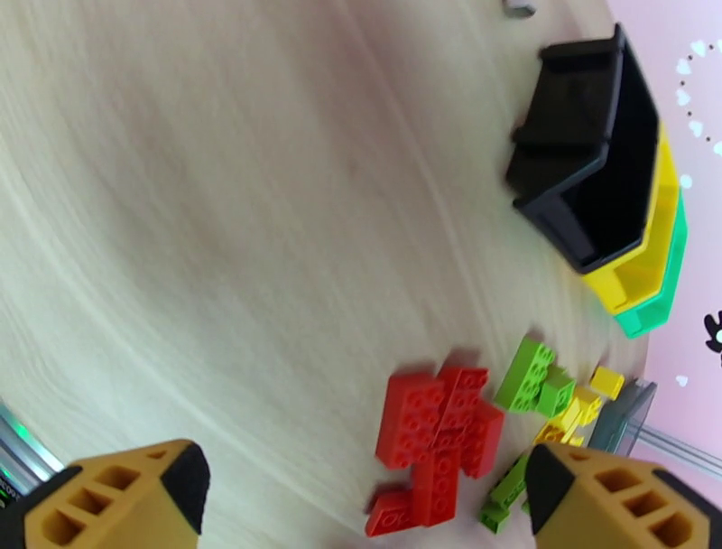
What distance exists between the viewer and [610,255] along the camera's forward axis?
25.8 cm

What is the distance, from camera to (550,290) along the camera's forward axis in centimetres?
31.2

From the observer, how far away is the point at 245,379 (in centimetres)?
18.5

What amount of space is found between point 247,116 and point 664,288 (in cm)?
52.7

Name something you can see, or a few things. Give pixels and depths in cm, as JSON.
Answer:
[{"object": "green bin", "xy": [663, 307], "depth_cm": 38.4}, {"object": "black bin", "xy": [586, 154], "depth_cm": 19.1}, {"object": "yellow bin", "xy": [646, 261], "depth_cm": 32.6}]

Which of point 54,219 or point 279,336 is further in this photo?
point 279,336

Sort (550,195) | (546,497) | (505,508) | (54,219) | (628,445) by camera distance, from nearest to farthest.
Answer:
(546,497) → (54,219) → (550,195) → (505,508) → (628,445)

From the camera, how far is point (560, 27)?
25.7cm

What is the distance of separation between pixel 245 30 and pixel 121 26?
0.206 feet

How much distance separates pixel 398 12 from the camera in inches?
7.00

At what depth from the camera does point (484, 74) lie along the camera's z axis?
219mm

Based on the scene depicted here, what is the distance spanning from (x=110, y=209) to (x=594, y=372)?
1.776 ft

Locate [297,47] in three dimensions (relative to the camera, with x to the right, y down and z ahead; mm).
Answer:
(-32, -114, 157)

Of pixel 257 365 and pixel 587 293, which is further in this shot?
pixel 587 293

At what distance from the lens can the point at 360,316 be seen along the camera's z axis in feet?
0.696

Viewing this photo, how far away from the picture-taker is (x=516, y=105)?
24.1cm

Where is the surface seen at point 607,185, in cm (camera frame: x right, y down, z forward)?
(21.7, -8.5, 27.5)

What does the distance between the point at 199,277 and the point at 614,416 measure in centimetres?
61.8
